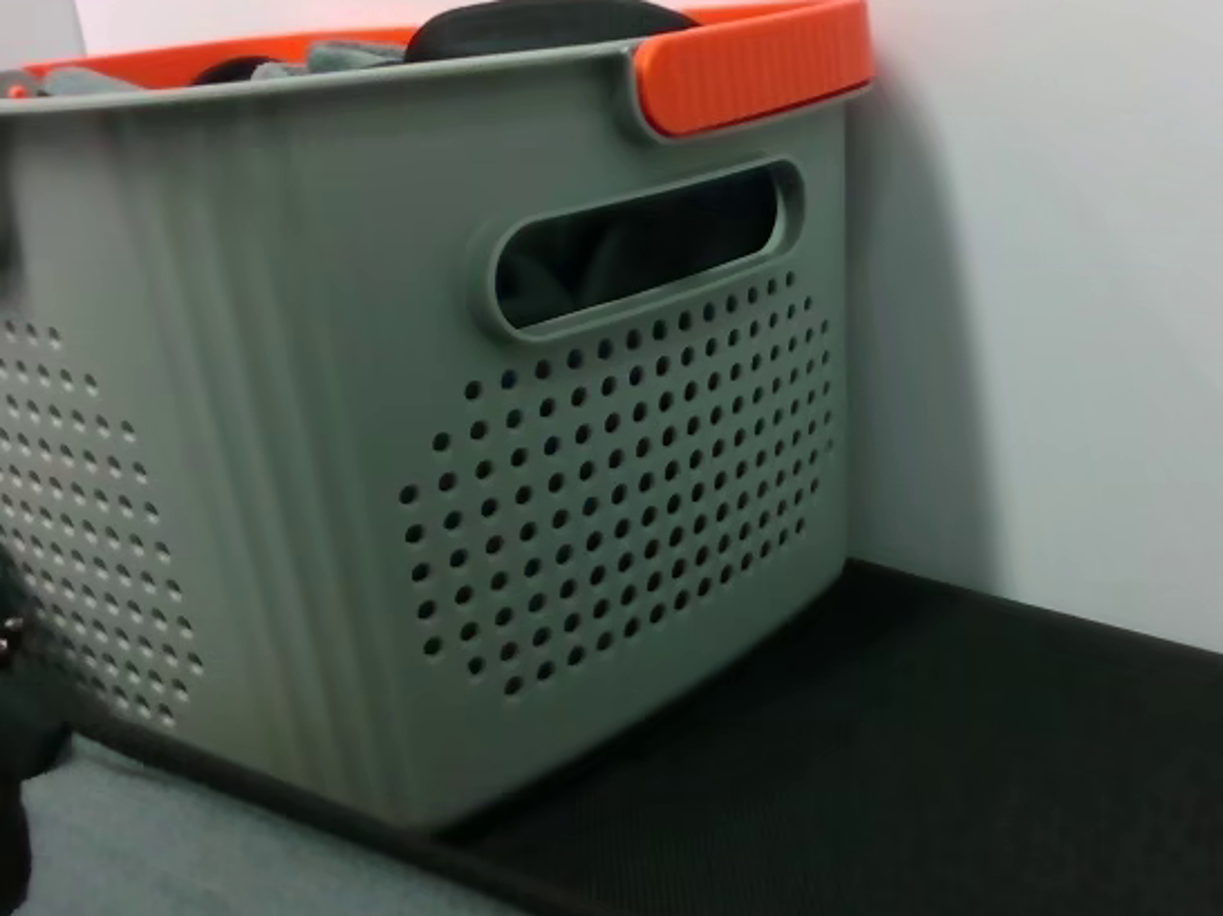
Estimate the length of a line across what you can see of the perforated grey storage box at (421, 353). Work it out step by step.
Real size ≈ 18.2 cm
Endpoints: (419, 65), (426, 824)
Apparent size = sqrt((426 - 419)^2 + (824 - 65)^2) = 759 px
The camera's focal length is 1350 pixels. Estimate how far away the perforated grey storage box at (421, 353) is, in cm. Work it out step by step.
Distance = focal length * real size / apparent size = 1350 * 18.2 / 759 = 32.4 cm
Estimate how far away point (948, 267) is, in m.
0.421
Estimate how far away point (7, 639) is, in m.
0.375
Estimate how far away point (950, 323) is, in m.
0.426
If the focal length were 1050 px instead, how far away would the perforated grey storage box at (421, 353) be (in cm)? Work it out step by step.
Distance = focal length * real size / apparent size = 1050 * 18.2 / 759 = 25.2 cm
